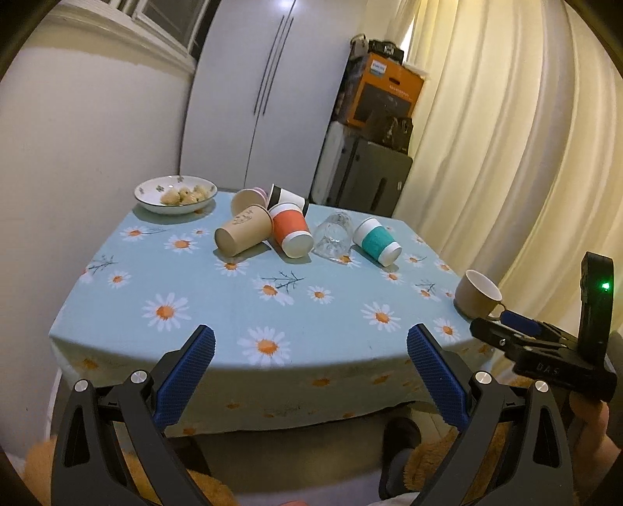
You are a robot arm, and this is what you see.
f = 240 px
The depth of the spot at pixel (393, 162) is one hundred twenty-eight centimetres.
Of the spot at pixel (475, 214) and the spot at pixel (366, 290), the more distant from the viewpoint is the spot at pixel (475, 214).
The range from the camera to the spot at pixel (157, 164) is one hundred seven centimetres.
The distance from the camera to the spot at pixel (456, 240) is one hundred seven centimetres.
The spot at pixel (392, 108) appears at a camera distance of one hundred twenty-eight centimetres.
